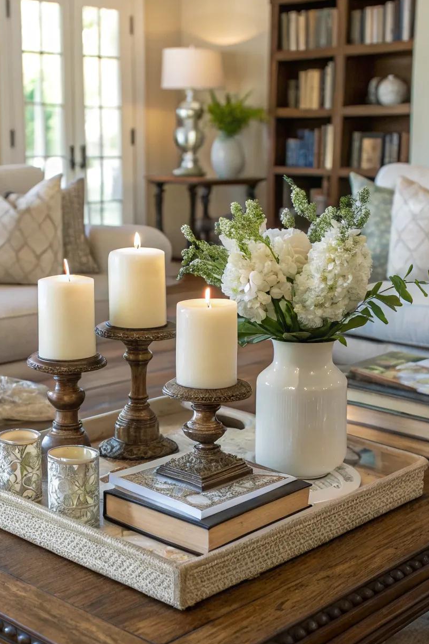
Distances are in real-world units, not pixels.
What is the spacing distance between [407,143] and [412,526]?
437 centimetres

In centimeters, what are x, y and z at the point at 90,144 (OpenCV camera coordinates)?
(-88, -126, 620)

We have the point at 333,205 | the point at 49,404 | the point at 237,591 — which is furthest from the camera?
the point at 333,205

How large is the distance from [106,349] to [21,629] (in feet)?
5.73

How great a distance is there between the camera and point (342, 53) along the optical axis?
5411mm

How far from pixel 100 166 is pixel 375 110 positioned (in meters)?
2.04

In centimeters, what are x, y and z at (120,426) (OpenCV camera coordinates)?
(-16, 18, 149)

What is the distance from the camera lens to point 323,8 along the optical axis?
18.7 ft

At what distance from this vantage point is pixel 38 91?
5.82 metres

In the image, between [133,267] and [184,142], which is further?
[184,142]

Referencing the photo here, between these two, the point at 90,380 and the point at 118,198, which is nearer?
the point at 90,380

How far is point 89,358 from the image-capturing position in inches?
53.5

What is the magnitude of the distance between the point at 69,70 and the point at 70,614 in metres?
5.44

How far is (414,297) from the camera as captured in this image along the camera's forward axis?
327 cm

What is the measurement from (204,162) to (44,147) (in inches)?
52.8

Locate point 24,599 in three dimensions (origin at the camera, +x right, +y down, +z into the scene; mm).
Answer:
(-227, 331, 1032)

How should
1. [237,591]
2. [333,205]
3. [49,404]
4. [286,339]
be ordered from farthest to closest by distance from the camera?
1. [333,205]
2. [49,404]
3. [286,339]
4. [237,591]

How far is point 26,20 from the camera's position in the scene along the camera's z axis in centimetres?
567

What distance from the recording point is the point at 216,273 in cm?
143

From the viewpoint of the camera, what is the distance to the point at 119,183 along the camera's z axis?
21.1 ft

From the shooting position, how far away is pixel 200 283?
509cm

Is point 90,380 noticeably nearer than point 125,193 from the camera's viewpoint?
Yes

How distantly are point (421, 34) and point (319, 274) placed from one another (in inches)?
155
